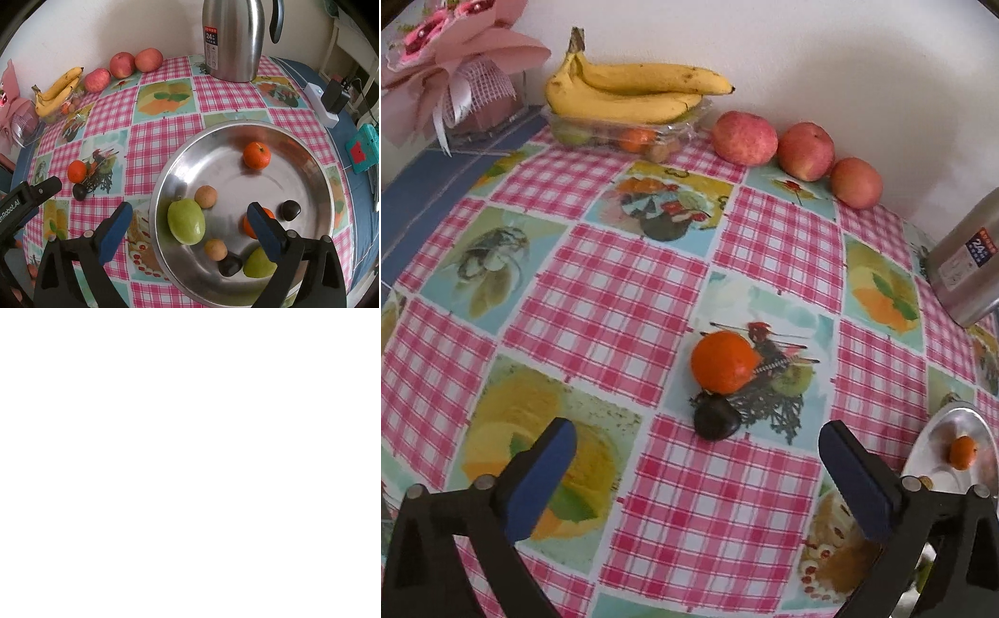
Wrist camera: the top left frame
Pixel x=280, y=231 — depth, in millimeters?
Roughly 67 mm from the viewpoint.
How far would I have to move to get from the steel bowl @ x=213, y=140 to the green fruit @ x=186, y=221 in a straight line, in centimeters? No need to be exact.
Roughly 10 cm in a straight line.
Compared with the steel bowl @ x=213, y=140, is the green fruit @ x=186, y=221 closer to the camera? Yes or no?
Yes.
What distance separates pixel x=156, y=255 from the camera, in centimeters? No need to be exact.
It's roughly 12 cm from the lens.
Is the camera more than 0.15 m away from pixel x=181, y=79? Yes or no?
Yes.
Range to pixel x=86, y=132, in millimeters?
250 mm from the camera.
